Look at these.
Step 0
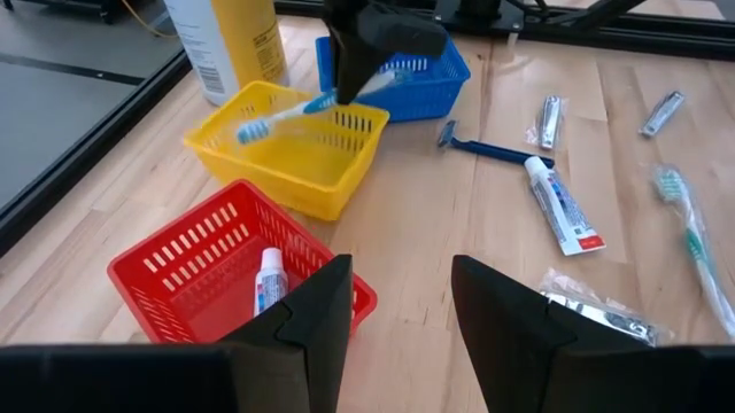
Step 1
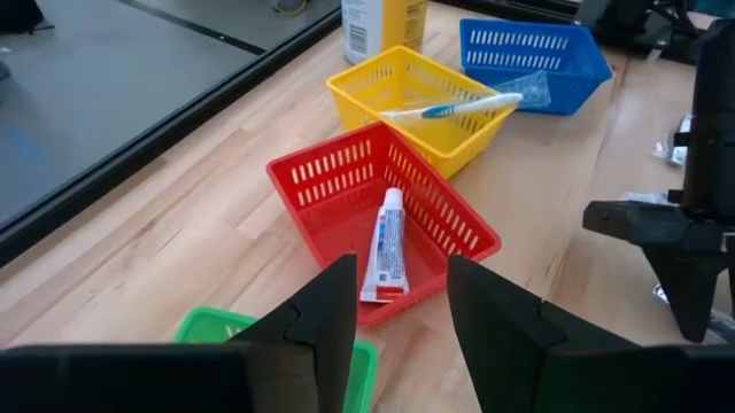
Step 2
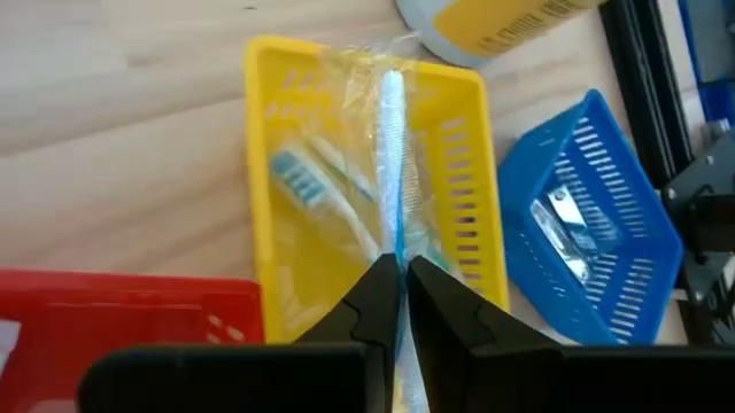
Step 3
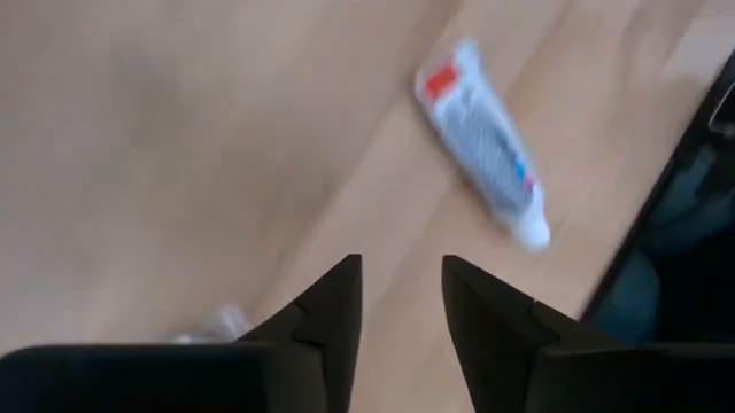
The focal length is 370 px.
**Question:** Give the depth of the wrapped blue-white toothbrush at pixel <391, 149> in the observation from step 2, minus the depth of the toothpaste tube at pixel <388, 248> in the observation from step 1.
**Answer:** -17.1 cm.

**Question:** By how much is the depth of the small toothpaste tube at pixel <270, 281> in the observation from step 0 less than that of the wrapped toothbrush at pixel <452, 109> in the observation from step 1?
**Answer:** 8.0 cm.

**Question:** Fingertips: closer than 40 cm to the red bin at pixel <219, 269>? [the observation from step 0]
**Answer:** Yes.

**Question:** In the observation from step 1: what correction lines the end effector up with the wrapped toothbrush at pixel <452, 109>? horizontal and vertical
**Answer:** Right by 6.7 cm; up by 2.5 cm.

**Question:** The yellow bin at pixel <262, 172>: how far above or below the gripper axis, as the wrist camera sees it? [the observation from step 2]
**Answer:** Up by 2.7 cm.

